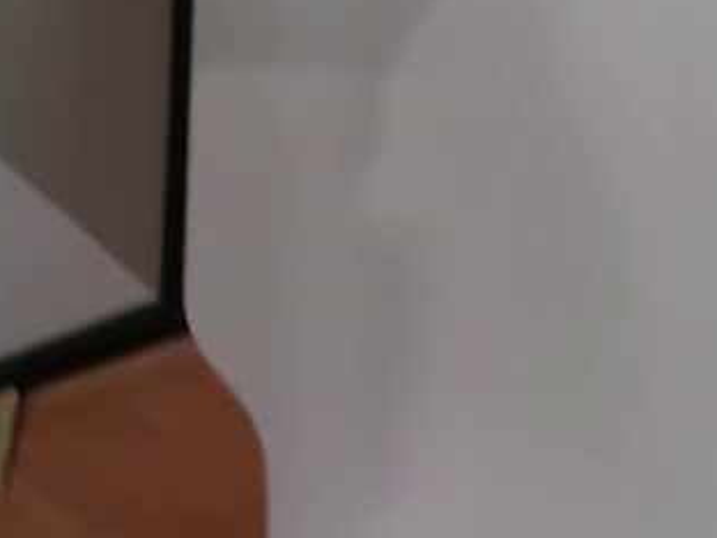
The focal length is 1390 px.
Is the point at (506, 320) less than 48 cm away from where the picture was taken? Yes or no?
yes
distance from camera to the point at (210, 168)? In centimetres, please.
35.6 cm
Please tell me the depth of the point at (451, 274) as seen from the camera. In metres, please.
0.298 m
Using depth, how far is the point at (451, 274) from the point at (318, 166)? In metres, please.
0.055 m
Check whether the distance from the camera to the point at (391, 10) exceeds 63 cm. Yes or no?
no
